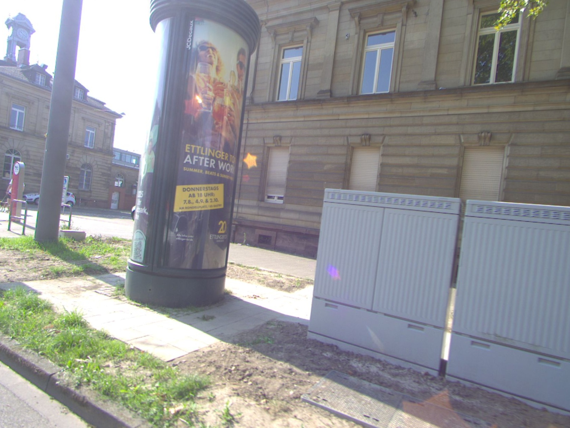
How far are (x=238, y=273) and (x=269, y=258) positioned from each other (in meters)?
2.87

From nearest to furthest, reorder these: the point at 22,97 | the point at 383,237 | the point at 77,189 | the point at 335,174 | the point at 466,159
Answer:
the point at 383,237 → the point at 466,159 → the point at 335,174 → the point at 22,97 → the point at 77,189

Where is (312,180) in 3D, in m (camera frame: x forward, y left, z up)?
(12.75, -0.99, 1.16)

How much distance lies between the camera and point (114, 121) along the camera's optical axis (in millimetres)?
39246

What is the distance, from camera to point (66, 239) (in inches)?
342

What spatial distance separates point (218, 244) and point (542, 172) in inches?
351

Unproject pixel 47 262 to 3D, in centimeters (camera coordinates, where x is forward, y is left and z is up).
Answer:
(643, 443, -87)

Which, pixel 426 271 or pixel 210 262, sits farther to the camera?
pixel 210 262

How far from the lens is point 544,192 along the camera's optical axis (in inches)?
369

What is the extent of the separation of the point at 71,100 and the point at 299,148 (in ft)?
24.3

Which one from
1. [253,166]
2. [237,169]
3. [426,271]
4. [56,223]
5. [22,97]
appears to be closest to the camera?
[426,271]

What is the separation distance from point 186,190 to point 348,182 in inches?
318

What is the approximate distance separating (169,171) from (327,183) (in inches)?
322

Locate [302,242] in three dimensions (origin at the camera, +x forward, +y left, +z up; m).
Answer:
(12.68, -0.63, -1.00)

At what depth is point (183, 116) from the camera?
491 centimetres

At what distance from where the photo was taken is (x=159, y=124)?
16.4 feet

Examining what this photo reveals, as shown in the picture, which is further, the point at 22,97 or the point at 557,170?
the point at 22,97

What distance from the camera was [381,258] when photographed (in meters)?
3.72

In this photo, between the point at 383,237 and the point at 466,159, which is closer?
the point at 383,237

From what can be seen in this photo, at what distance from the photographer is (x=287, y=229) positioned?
42.6 ft

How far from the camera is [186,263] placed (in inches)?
194

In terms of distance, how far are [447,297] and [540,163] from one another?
8.25 meters

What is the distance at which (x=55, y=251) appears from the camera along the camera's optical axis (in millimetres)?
7369
